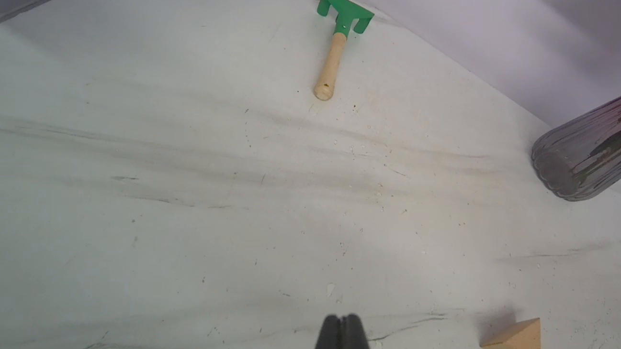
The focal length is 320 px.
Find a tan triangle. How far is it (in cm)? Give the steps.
Location: (513, 345)
Endpoints: (482, 344), (540, 342)
Apparent size = √((540 - 482)² + (344 - 342)²) = 58 px
Actual size ≈ 4.9 cm
Depth = focal length · actual size / apparent size = 320 · 4.9 / 58 = 27.0 cm
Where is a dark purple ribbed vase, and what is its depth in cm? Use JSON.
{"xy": [596, 148], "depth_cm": 40.9}
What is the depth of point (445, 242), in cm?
33.8
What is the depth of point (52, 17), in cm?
29.4
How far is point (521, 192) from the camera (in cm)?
43.1
